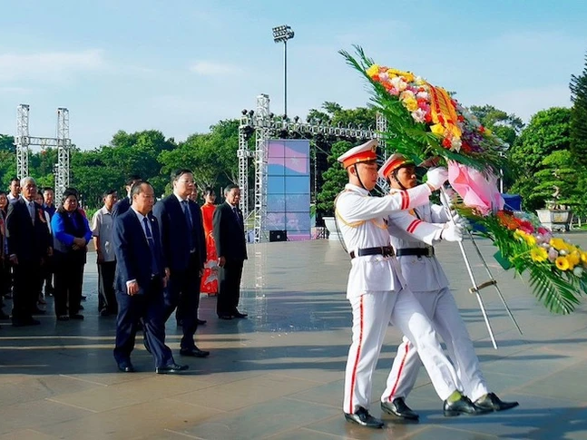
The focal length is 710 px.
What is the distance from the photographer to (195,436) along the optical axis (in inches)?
156

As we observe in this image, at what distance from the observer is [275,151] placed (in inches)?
1161

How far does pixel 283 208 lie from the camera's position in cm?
2957

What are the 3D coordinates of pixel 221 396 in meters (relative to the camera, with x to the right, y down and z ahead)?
(-0.49, 1.20, 4.85)

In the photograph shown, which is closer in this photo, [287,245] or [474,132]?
[474,132]

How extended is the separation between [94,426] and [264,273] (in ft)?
31.8

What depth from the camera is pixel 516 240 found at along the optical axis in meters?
4.13

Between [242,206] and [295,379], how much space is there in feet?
102

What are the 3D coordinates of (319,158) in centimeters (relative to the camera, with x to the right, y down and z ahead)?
(147, -345, 3973)

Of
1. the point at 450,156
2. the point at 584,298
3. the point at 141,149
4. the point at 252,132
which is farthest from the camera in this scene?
the point at 141,149

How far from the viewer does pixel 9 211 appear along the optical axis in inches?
311

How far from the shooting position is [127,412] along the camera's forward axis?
14.6ft

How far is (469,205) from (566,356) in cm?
255

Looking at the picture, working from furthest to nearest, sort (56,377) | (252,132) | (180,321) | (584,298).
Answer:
(252,132), (584,298), (180,321), (56,377)

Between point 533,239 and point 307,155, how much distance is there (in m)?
25.7

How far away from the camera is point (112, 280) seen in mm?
8737

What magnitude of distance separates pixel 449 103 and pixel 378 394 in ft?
6.57

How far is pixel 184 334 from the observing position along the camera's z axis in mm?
6194

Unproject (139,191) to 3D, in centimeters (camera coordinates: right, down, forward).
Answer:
(-121, -22, 561)

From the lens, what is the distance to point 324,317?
8316 millimetres

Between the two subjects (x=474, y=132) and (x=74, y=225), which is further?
(x=74, y=225)

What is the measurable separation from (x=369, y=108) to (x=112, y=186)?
2262 inches

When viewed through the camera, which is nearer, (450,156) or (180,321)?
(450,156)
